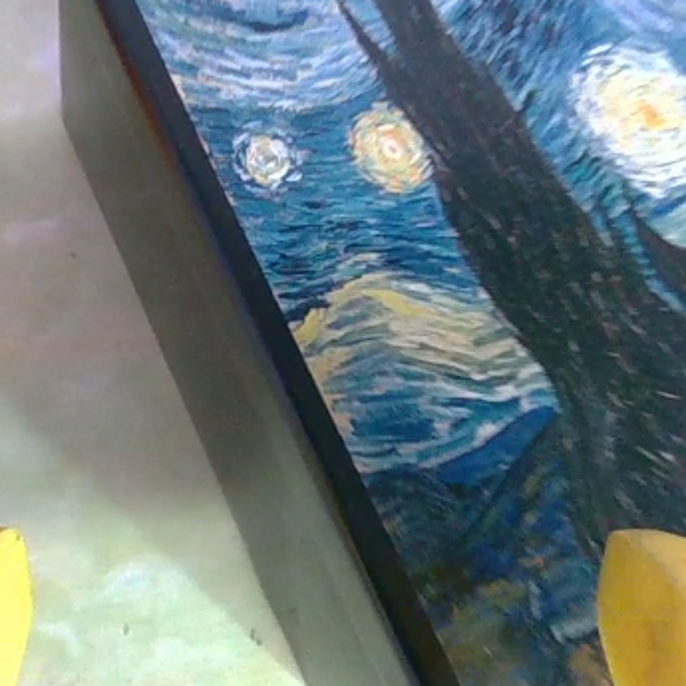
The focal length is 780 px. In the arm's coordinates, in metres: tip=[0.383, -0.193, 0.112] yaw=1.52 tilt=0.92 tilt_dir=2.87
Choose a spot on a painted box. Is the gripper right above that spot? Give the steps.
Painted box: pixel (563, 197)
Spot straight below the gripper: (200, 552)
Error right in the picture ≈ 0.047 m
Error up in the picture ≈ 0.056 m
Picture right, in the arm's axes = (cos(yaw), sin(yaw)) = (cos(1.52), sin(1.52)) = (0.051, 0.999)
Picture up, in the arm's axes = (-sin(yaw), cos(yaw)) = (-0.999, 0.051)
Move = error right × picture right + error up × picture up = 0.047 × (0.051, 0.999) + 0.056 × (-0.999, 0.051) = (-0.054, 0.050) m
Target = tip + move = (0.383, -0.193) + (-0.054, 0.050) = (0.329, -0.143) m
Distance to move = √((-0.054)² + 0.050²) = 0.074 m
Lined up (within 0.02 m)? 0.074 ≥ 0.02, so no
